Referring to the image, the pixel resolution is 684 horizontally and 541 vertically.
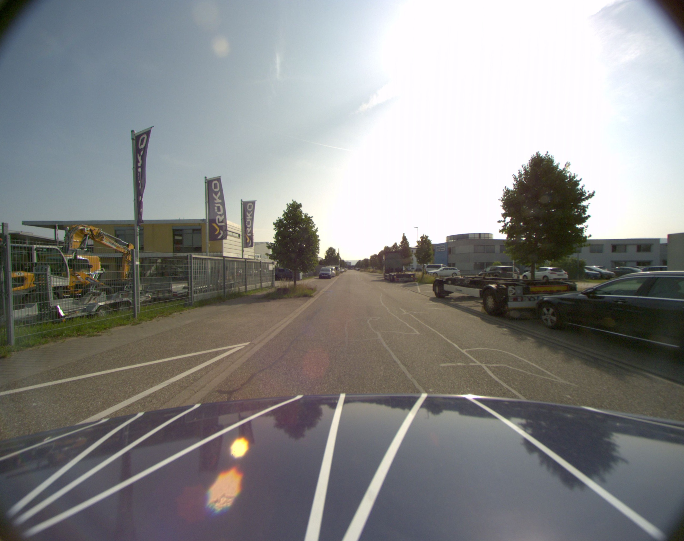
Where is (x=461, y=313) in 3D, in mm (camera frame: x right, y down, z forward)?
(4673, 1677, 9396)

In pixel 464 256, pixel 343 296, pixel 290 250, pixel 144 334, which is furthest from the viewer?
pixel 464 256

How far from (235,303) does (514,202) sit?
13.3 metres

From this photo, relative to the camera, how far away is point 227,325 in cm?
725

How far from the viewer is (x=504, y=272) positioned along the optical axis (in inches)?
900

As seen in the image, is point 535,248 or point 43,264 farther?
point 535,248

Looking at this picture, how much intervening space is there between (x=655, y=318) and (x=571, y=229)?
6.43 m

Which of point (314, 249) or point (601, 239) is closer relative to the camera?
point (314, 249)

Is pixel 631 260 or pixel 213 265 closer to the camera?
pixel 213 265

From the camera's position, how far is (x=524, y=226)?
9875 mm

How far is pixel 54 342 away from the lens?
200 inches

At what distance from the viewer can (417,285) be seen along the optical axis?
22.5m

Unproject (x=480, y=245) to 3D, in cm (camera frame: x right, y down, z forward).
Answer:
(2662, -468, 4631)

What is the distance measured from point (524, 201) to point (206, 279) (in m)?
13.7

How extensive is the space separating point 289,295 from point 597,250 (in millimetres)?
64984

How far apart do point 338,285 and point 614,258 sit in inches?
2385

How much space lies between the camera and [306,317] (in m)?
8.83

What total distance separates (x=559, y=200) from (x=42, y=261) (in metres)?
15.1

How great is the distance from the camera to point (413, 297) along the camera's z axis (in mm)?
14330

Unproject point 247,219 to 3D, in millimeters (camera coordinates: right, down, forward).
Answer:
(-6048, -3216, 15527)

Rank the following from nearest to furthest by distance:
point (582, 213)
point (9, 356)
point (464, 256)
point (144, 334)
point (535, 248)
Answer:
point (9, 356) → point (144, 334) → point (582, 213) → point (535, 248) → point (464, 256)

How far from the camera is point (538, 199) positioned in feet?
31.2

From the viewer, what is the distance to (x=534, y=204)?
9.57 m
